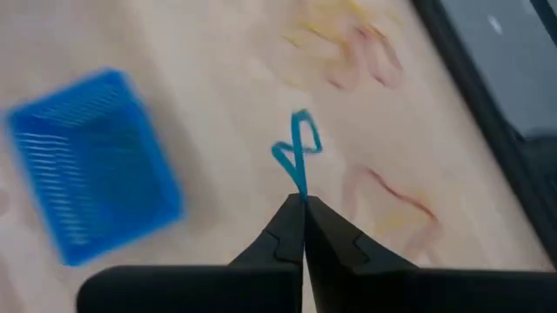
<question>how wide is the blue basket, more than 30 centimetres? True or false?</question>
<answer>false</answer>
